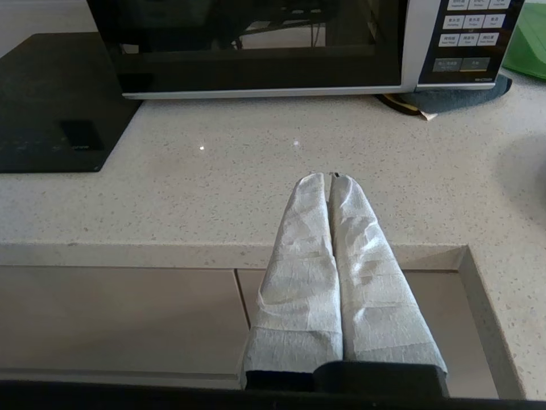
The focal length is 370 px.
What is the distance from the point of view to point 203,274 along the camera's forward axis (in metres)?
0.382

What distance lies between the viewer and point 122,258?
1.223ft

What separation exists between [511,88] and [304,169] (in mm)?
348

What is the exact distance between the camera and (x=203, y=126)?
1.609 feet

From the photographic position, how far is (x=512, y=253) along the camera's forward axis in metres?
0.324

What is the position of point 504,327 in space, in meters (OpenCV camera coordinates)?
(0.183, 0.097, 0.277)

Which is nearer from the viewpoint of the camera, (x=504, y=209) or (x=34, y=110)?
(x=504, y=209)

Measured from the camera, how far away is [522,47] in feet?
1.822

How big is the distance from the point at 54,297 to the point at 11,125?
25.0cm

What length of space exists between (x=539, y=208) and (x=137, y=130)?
48.3 centimetres

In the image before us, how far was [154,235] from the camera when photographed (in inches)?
14.41

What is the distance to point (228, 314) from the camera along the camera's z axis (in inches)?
17.14

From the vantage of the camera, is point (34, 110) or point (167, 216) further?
point (34, 110)

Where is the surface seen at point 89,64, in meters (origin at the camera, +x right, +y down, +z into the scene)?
(-0.305, -0.235, 0.622)

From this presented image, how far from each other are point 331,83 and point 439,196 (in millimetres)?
204

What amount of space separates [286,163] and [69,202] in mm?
242

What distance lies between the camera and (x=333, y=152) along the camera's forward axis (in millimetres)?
437

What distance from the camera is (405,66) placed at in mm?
441

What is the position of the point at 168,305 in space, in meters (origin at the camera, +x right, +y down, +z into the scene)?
(-0.121, 0.117, 0.429)

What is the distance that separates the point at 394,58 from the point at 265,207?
0.249 meters
